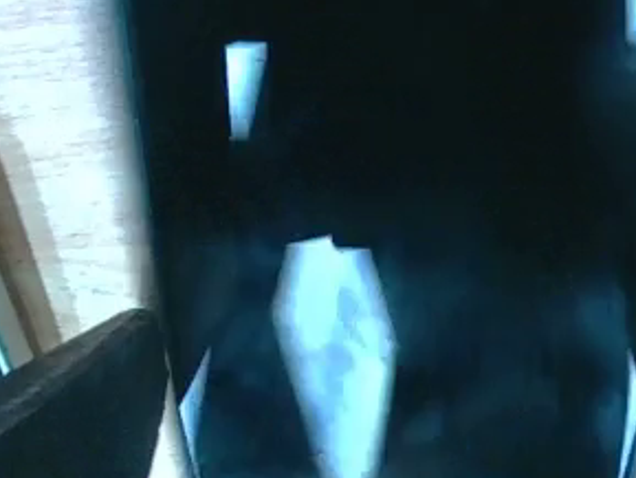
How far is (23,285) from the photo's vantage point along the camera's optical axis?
0.508ft

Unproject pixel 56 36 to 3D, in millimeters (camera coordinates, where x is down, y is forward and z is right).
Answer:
(-28, 134, -35)

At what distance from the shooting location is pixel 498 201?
4.70 inches

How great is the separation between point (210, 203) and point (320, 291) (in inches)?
0.76

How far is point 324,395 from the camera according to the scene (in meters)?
0.14

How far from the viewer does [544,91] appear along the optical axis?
0.361 ft

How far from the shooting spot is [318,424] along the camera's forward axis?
5.68 inches

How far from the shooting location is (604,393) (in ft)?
0.44

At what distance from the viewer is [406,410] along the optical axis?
140 millimetres

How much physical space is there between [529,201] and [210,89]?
0.138 feet

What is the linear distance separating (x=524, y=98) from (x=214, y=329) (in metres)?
0.06

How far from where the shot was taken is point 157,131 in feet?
0.40

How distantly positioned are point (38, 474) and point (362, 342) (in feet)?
0.15

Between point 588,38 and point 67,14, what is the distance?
0.07 metres

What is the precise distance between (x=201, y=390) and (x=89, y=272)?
0.086 feet

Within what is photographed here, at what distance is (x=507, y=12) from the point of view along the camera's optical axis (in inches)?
4.16

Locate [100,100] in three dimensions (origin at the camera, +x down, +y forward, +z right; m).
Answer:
(-0.020, 0.137, -0.030)

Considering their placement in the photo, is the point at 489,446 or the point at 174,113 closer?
the point at 174,113

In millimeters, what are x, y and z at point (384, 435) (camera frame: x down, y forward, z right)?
(30, 143, 11)
